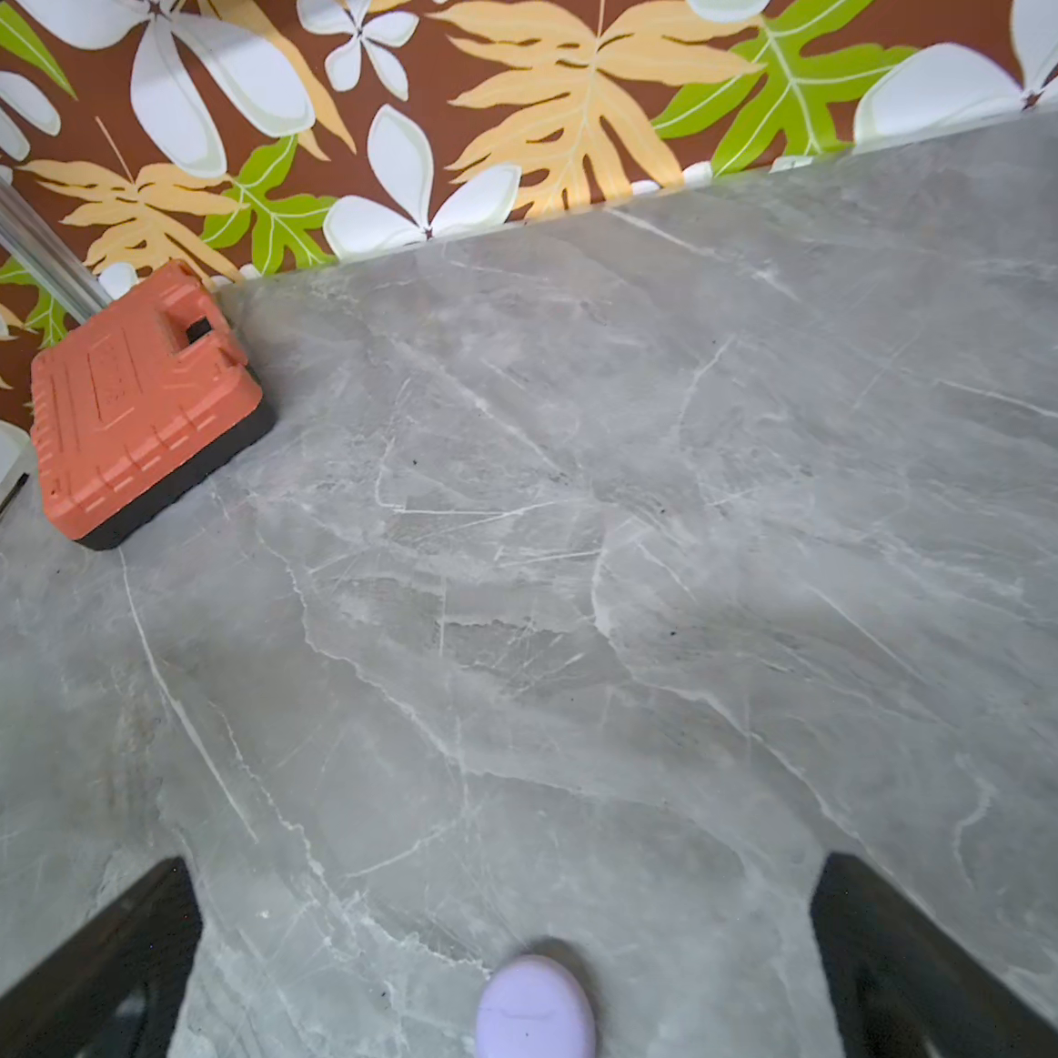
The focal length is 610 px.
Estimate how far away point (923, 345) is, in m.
0.37
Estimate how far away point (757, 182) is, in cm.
49.2
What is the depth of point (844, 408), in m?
0.36
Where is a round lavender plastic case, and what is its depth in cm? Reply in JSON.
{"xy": [531, 1025], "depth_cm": 24.2}
